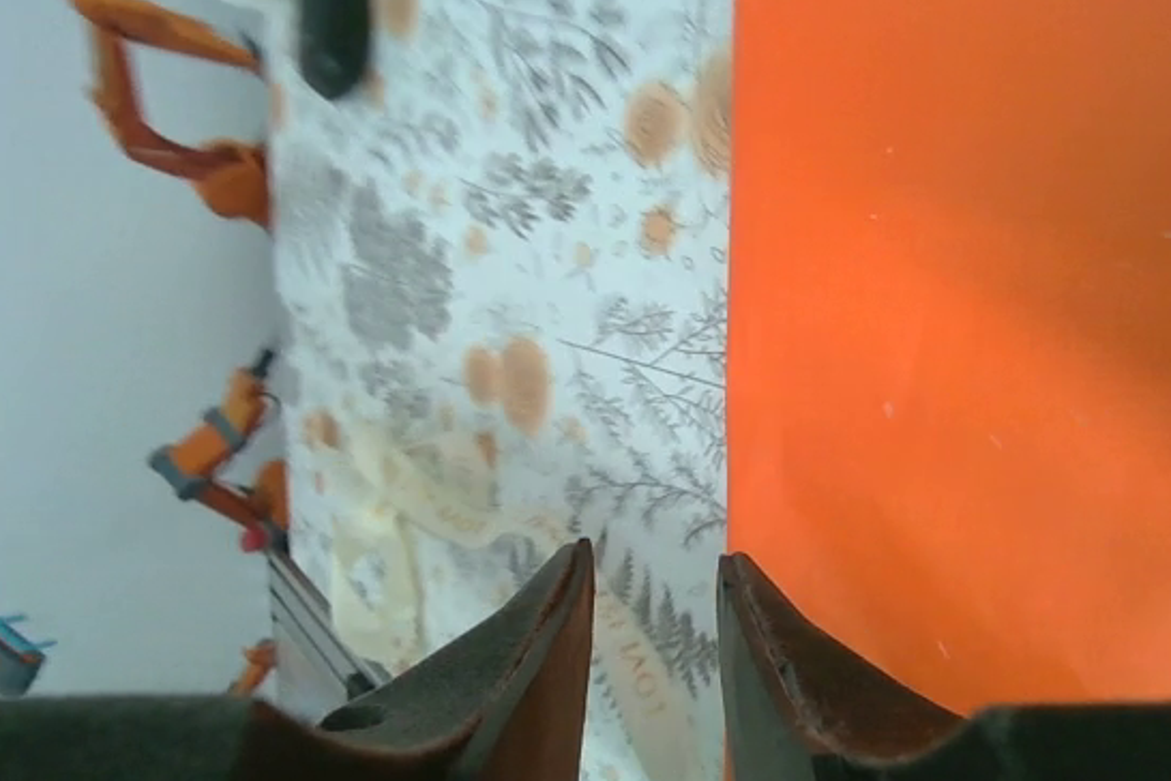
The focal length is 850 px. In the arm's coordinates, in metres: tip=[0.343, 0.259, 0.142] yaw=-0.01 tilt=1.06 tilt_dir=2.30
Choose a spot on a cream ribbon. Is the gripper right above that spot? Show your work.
Cream ribbon: at (393, 492)
Spot straight below the gripper: (976, 491)
Offset right in the image ≈ -0.331 m
Offset up in the image ≈ -0.052 m
Image right, in the arm's axes = (cos(yaw), sin(yaw)) = (cos(-0.01), sin(-0.01)) = (1.000, -0.010)
Image up, in the arm's axes = (-sin(yaw), cos(yaw)) = (0.010, 1.000)
Move = offset right · image right + offset up · image up = -0.331 · (1.000, -0.010) + (-0.052) · (0.010, 1.000) = (-0.332, -0.049) m
New position = tip + move = (0.343, 0.259) + (-0.332, -0.049) = (0.011, 0.210) m
Distance to move = √((-0.332)² + (-0.049)²) = 0.336 m
Lined up (within 0.02 m)? 0.336 ≥ 0.02, so no
